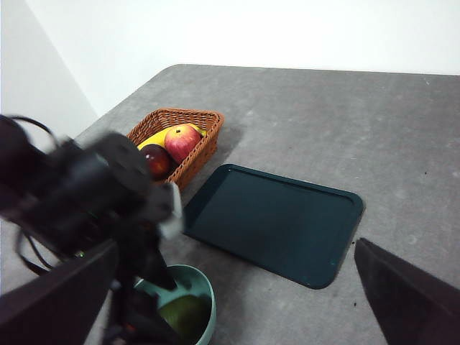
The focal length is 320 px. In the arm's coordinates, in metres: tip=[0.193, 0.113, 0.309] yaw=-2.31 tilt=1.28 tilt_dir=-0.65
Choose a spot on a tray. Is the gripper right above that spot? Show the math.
Tray: pixel (277, 223)
Going straight down, the gripper lands: below the image
Offset right in the image ≈ -0.015 m
Offset up in the image ≈ 0.251 m
Image right, in the arm's axes = (cos(yaw), sin(yaw)) = (cos(-2.31), sin(-2.31)) = (-0.674, -0.739)
Image up, in the arm's axes = (-sin(yaw), cos(yaw)) = (0.739, -0.674)
Move = offset right × image right + offset up × image up = -0.015 × (-0.674, -0.739) + 0.251 × (0.739, -0.674) = (0.196, -0.158) m
Goal = tip + move = (0.193, 0.113) + (0.196, -0.158) = (0.389, -0.045) m
Distance to move = √(0.196² + (-0.158)²) = 0.252 m
Lined up (within 0.02 m)? 0.252 ≥ 0.02, so no
